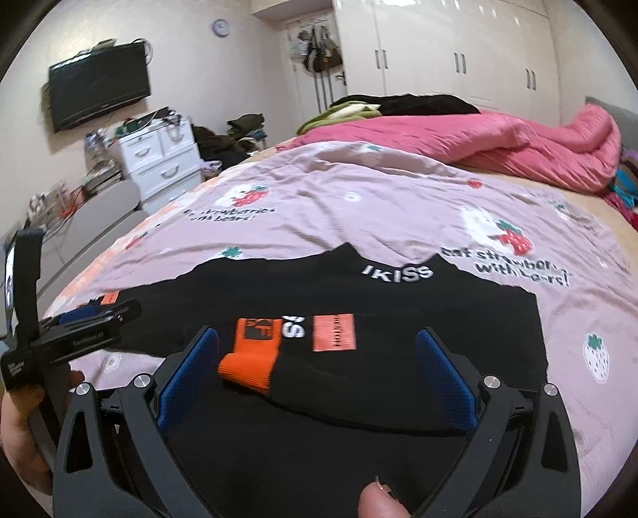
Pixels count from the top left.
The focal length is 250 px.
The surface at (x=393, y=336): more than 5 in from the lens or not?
Yes.
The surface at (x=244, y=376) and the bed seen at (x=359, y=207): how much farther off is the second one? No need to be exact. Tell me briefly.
Roughly 11 in farther from the camera.
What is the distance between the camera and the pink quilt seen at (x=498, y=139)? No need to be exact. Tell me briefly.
Roughly 23 in from the viewpoint.
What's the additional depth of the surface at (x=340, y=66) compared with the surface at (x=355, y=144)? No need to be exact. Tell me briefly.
Something like 66 in.
